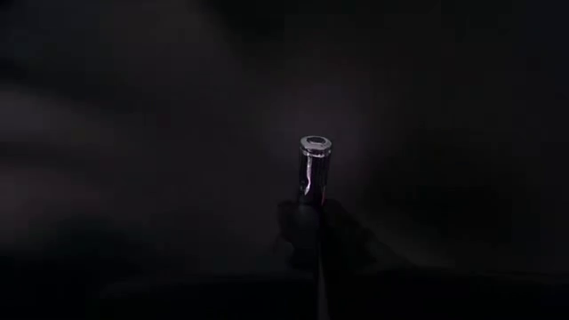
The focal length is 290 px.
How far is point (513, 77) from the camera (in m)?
0.130
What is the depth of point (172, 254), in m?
0.216
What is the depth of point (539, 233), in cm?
12.7
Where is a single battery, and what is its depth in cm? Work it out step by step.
Position in the image: (313, 169)
Edge pixels: (312, 205), (316, 136)
Size in the image = √((316 - 312)² + (205 - 136)²) = 69 px
Physical size ≈ 2.3 cm
Distance from the camera = focal length × physical size / size in the image = 290 × 2.3 / 69 = 9.7 cm
